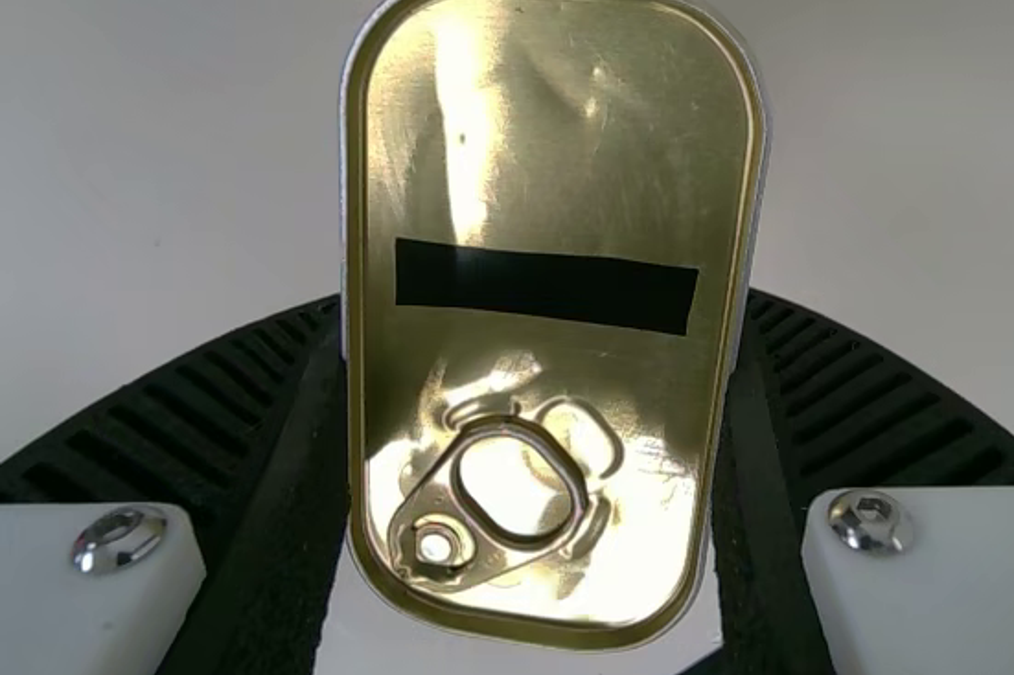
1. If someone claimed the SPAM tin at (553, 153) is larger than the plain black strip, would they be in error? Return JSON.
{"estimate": "no"}
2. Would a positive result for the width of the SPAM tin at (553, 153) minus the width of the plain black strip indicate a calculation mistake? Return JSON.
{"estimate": "no"}
